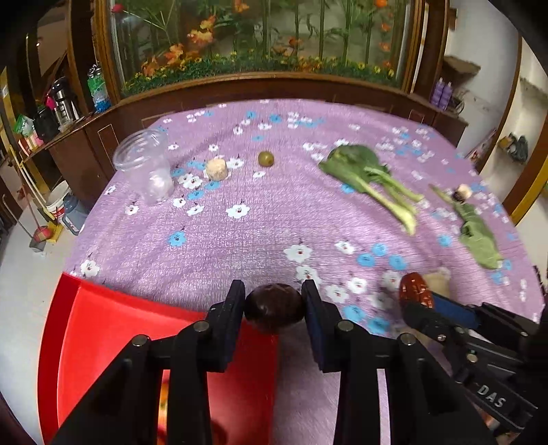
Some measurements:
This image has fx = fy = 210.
[INFO] dark brown round fruit pixel: <274, 310>
[INFO] depth of the small green fruit near <265, 157> (centimetres): 29.3
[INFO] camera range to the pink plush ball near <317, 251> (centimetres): not visible
